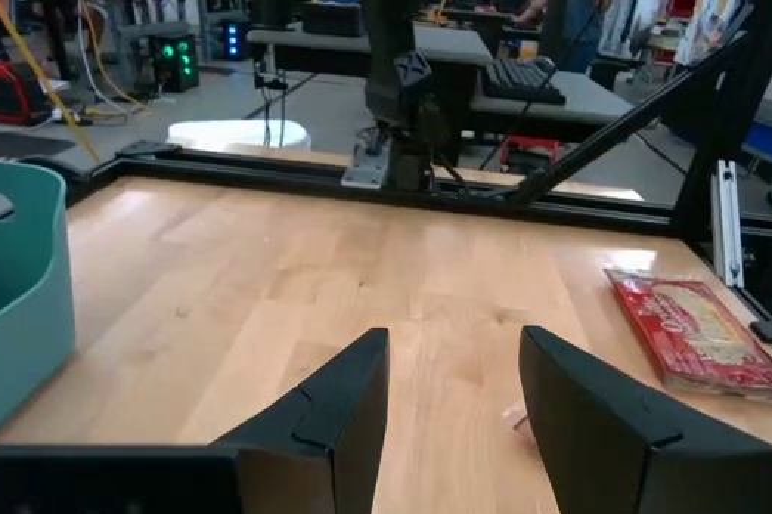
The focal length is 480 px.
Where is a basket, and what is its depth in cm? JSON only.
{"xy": [0, 257], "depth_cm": 32.4}
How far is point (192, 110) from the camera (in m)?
3.921
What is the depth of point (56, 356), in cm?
30.7
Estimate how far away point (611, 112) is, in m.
0.915
